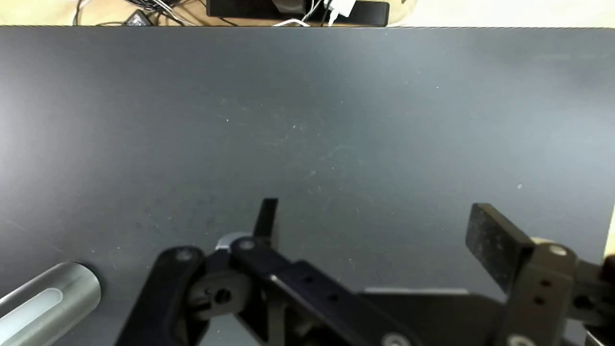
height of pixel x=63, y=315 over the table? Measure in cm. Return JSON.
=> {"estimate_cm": 8}
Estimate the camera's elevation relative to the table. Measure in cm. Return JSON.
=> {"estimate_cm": 51}
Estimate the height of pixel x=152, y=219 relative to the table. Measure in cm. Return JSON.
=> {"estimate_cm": 0}
